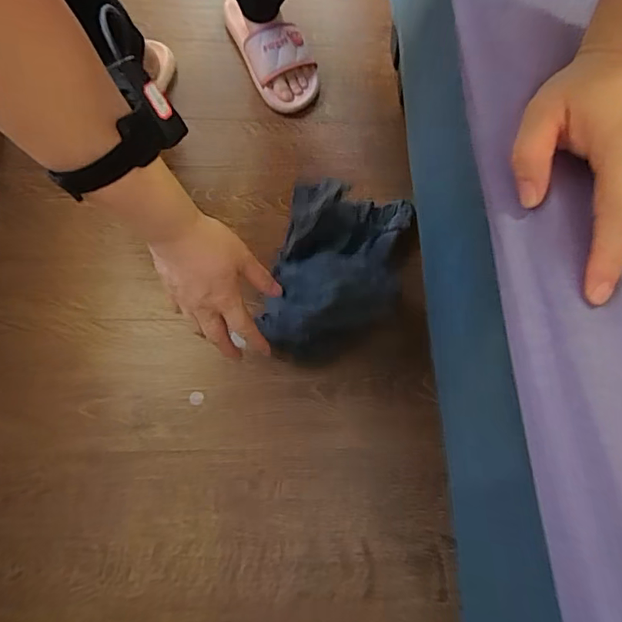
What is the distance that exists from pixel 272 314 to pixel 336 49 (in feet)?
1.863

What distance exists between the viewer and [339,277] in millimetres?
585

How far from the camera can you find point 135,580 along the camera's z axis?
603 mm

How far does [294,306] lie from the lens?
0.589m

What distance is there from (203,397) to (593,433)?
505 mm

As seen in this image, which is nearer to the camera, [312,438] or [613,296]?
[613,296]

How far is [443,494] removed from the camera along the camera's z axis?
0.624 metres

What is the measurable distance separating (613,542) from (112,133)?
1.153 feet

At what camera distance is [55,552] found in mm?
607

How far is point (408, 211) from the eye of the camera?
707mm

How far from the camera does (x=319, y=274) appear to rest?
23.12 inches

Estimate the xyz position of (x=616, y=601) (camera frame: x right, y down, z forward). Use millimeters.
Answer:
(123, 115, 200)

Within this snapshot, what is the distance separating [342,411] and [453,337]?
0.226 m

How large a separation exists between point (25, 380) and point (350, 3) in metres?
0.821

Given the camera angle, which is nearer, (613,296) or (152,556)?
(613,296)

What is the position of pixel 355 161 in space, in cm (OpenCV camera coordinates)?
(7.2, -24.3, 75.9)

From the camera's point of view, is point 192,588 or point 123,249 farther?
point 123,249

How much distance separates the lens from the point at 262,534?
0.613 m

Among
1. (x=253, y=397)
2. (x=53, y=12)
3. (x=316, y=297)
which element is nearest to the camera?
(x=53, y=12)

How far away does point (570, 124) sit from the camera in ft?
0.815

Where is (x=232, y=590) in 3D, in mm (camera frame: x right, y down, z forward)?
(-90, 321, 598)

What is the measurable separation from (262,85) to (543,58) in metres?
0.567

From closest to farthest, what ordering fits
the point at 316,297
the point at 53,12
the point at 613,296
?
the point at 613,296 → the point at 53,12 → the point at 316,297
